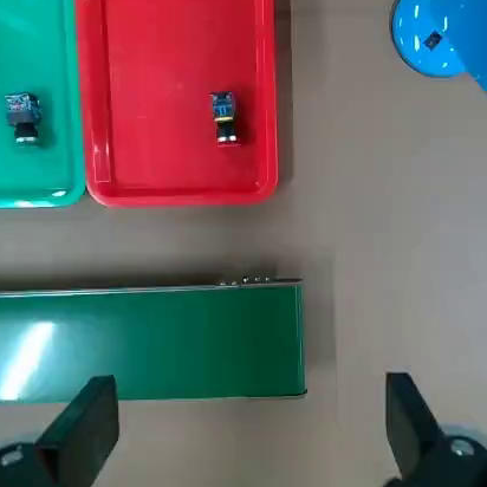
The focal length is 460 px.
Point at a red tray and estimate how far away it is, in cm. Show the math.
Pixel: (175, 25)
Opposite edges: (80, 82), (274, 77)
Size in the image = √((274 − 80)² + (82 − 77)²) = 194 px
Physical size ≈ 26.1 cm
Distance = focal length × physical size ÷ size in the image = 460 × 26.1 ÷ 194 = 61.9 cm
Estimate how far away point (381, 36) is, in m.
0.634
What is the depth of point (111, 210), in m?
0.659
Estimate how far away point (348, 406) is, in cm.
68.6
